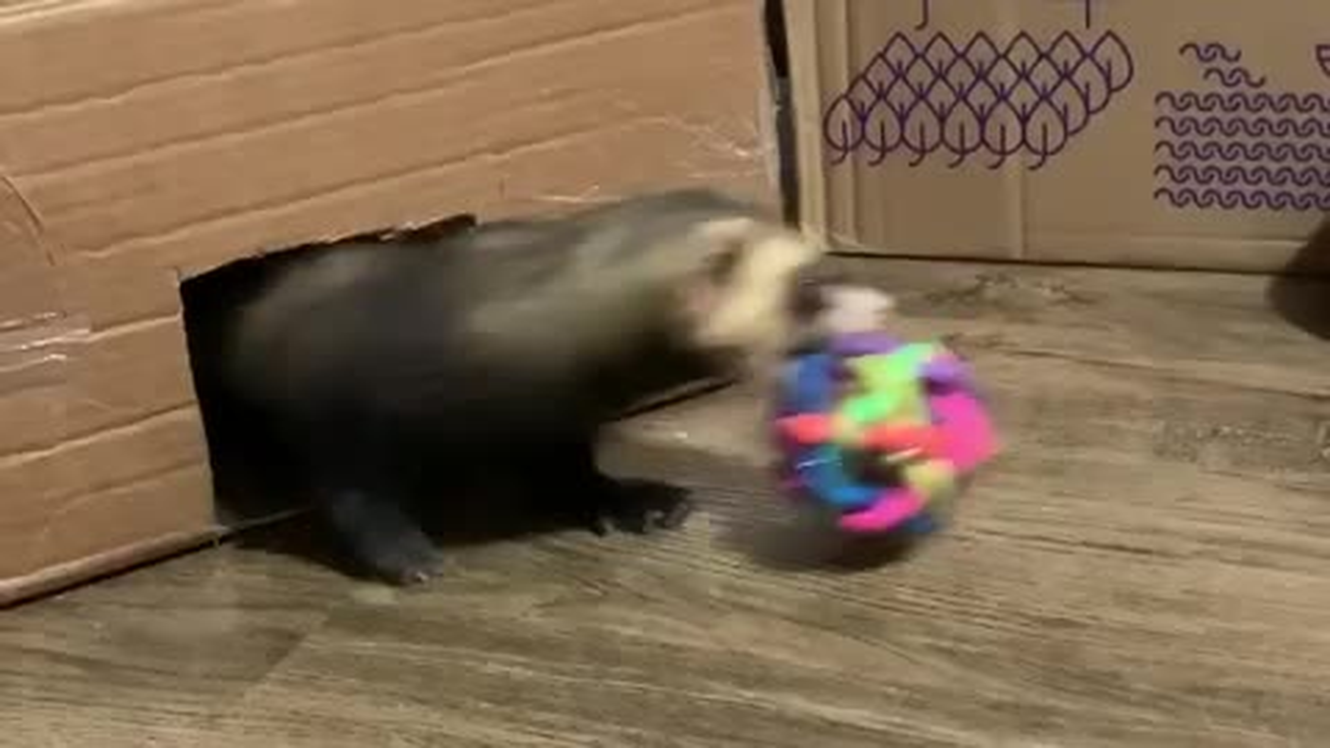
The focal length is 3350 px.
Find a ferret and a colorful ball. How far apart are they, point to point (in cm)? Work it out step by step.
Ferret: at (511, 355), depth: about 117.3 cm
Colorful ball: at (879, 430), depth: about 115.4 cm
Gap in the image plane: about 13.0 cm
Depth gap = 117.3 - 115.4 = 1.9 cm
Distance = sqrt(gap in the image plane^2 + depth gap^2) = sqrt(13.0^2 + 1.9^2) = 13.1 cm
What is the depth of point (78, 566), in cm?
124.2
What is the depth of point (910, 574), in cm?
120.2
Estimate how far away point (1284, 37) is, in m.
1.360
